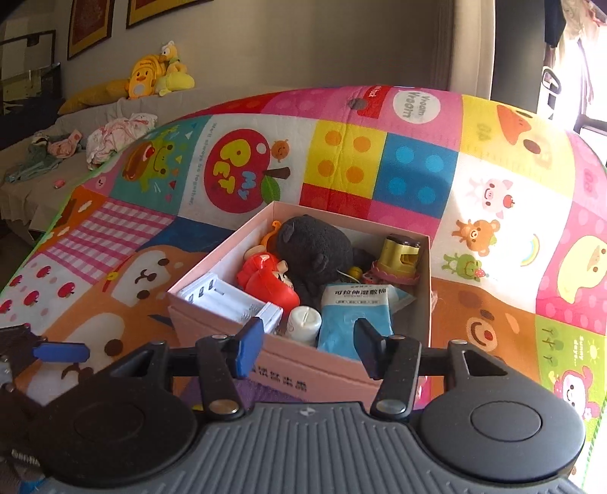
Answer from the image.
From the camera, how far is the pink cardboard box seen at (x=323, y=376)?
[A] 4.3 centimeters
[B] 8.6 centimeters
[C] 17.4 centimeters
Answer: [C]
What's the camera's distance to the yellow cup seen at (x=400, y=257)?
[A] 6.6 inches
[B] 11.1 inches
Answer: [B]
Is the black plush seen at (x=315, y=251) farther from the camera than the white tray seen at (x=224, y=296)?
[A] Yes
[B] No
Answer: [A]
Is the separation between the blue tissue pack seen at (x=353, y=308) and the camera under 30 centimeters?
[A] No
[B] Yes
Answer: [B]
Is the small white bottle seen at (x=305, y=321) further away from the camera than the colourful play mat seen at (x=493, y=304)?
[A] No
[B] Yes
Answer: [A]
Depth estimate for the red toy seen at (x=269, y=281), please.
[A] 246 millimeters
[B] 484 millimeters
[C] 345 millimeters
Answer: [A]
